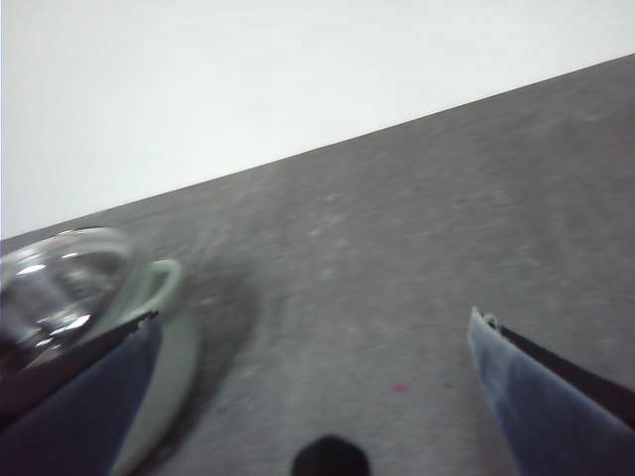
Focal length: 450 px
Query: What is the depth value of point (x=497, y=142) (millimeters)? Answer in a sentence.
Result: Point (x=497, y=142) lies at roughly 602 mm from the camera.
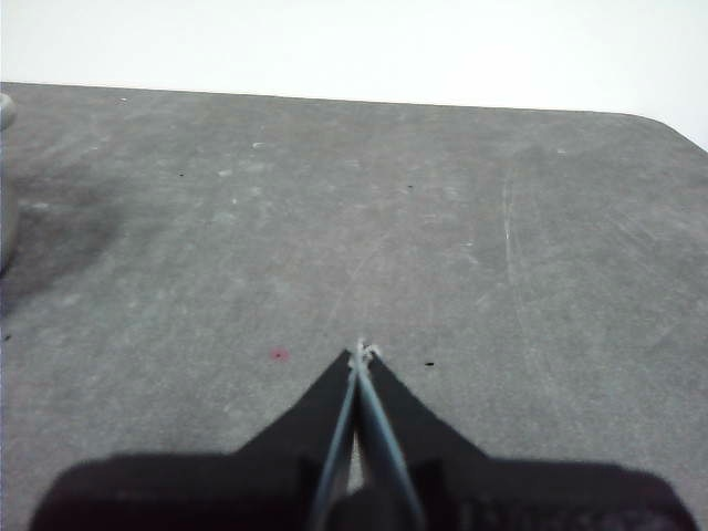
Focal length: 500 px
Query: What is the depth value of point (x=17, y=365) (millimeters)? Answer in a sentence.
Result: Point (x=17, y=365) lies at roughly 274 mm from the camera.
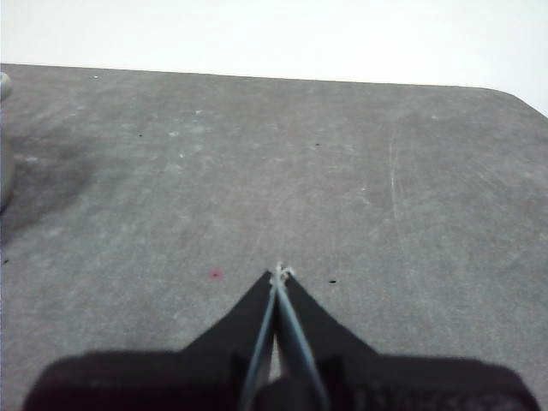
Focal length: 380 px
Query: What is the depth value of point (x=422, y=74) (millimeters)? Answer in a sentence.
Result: Point (x=422, y=74) lies at roughly 714 mm from the camera.
